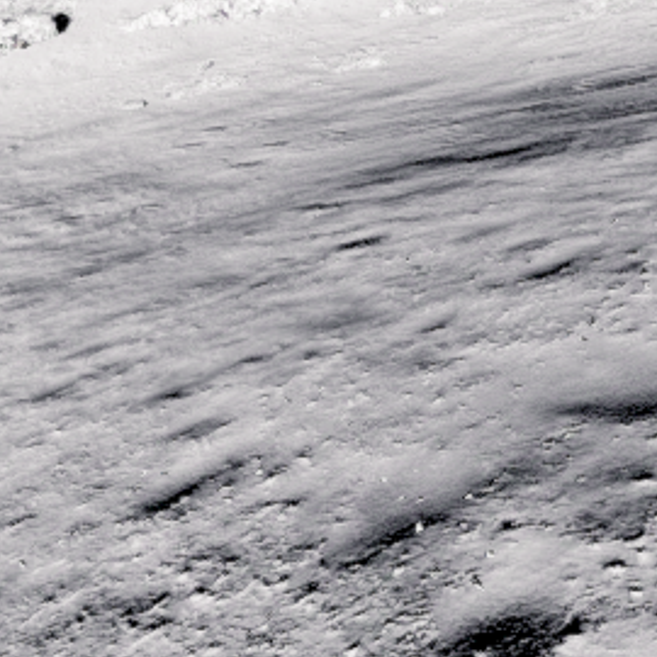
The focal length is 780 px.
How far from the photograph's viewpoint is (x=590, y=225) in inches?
350

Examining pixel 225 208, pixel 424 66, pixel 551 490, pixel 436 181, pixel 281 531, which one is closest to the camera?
pixel 551 490

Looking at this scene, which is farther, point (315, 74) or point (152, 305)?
point (315, 74)

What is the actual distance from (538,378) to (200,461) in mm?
2785

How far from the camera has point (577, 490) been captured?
4.43 metres

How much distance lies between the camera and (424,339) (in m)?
7.34

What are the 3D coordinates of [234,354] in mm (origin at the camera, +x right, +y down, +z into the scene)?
(-935, 212, 8797)

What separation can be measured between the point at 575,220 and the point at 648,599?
647cm

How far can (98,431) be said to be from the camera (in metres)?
8.25

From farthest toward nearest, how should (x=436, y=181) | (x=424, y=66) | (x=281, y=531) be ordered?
1. (x=424, y=66)
2. (x=436, y=181)
3. (x=281, y=531)

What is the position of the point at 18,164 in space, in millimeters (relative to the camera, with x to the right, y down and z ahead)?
(-12301, -6929, 33689)

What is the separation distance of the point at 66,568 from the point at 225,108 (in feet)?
107

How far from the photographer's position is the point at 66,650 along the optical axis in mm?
5201

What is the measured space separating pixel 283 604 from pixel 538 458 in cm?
168

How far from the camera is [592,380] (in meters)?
5.52

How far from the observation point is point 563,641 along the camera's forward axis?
3554mm

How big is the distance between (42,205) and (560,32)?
24.3 m

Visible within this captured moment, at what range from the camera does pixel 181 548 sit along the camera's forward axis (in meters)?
5.66

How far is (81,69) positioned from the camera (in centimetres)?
4728

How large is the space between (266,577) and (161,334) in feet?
19.5

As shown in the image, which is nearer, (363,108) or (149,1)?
(363,108)

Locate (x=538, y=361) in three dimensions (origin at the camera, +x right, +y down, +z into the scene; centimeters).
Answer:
(169, 25, 611)

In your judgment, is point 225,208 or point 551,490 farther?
point 225,208
